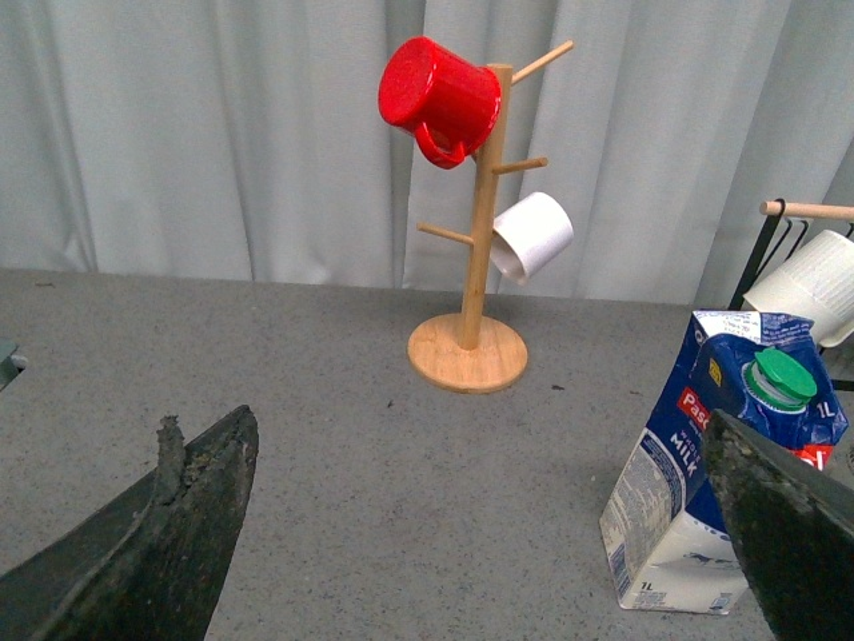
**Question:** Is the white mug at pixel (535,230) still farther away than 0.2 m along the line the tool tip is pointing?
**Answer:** yes

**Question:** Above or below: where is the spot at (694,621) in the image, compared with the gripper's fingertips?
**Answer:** below

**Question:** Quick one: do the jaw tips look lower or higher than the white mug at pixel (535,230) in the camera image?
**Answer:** lower

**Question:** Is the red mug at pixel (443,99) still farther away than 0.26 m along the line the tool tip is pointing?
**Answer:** yes

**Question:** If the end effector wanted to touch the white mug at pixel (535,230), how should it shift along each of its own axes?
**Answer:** right: 0.09 m, down: 0.10 m, forward: 0.40 m

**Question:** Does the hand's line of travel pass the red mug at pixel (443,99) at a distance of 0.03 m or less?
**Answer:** yes

